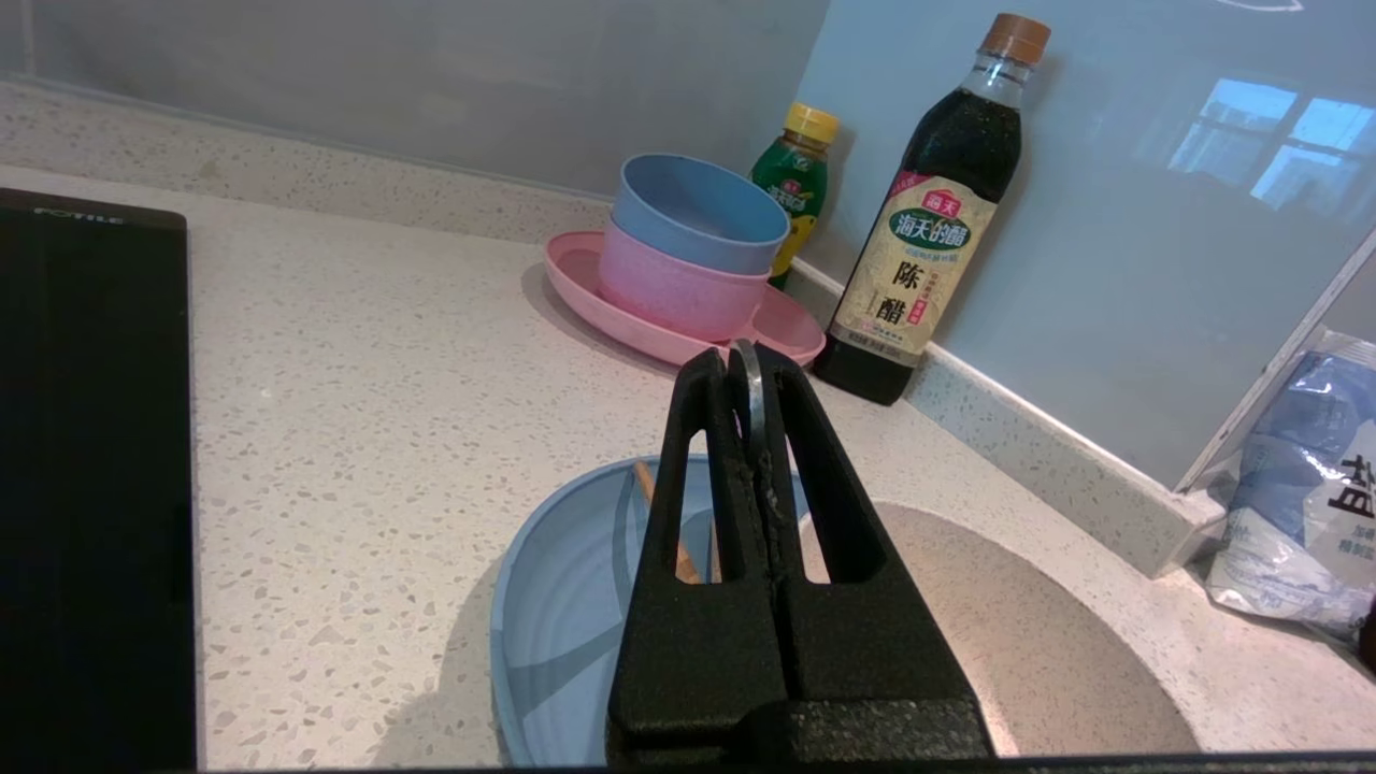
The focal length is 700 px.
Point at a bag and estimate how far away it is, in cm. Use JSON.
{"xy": [1292, 573], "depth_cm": 37.9}
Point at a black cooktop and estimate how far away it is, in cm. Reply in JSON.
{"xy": [98, 625], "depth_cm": 16.8}
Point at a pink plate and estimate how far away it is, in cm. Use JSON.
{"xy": [786, 329], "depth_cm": 51.4}
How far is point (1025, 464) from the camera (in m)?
0.46
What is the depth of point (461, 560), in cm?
23.0
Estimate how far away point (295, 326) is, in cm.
32.6
